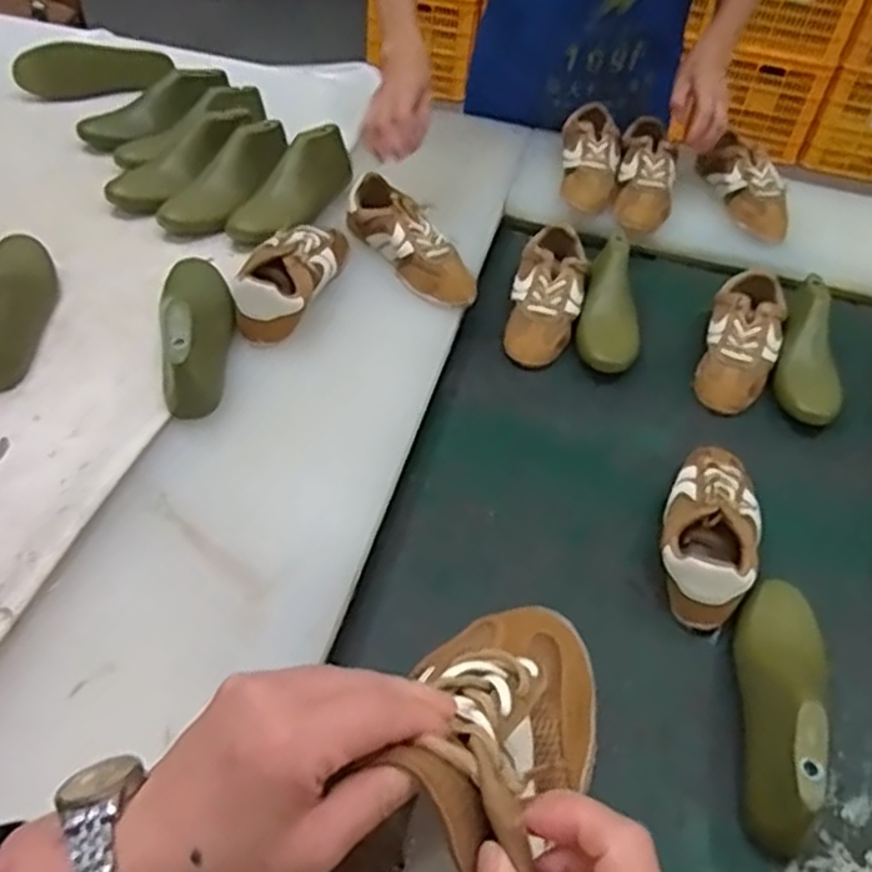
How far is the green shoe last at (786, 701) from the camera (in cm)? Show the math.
Edge pixels: (776, 579), (791, 858)
Real span parallel to the image plane ≈ 22.5 cm
Apparent span = √((791 - 776)² + (858 - 579)²) = 279 px
Focal length ≈ 810 px
Depth = focal length × real span / apparent span = 810 × 22.5 / 279 = 65.3 cm
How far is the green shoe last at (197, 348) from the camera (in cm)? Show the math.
Edge pixels: (197, 258), (197, 419)
Real span parallel to the image plane ≈ 16.6 cm
Apparent span = 419 - 258 = 161 px
Depth = focal length × real span / apparent span = 810 × 16.6 / 161 = 83.5 cm
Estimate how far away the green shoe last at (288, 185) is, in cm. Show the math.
Edge pixels: (339, 128), (242, 246)
Real span parallel to the image plane ≈ 19.7 cm
Apparent span = √((339 - 242)² + (246 - 128)²) = 153 px
Depth = focal length × real span / apparent span = 810 × 19.7 / 153 = 104.3 cm
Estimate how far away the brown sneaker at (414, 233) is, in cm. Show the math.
Edge pixels: (352, 189), (472, 303)
Real span parallel to the image plane ≈ 20.3 cm
Apparent span = √((472 - 352)² + (303 - 189)²) = 166 px
Depth = focal length × real span / apparent span = 810 × 20.3 / 166 = 99.1 cm
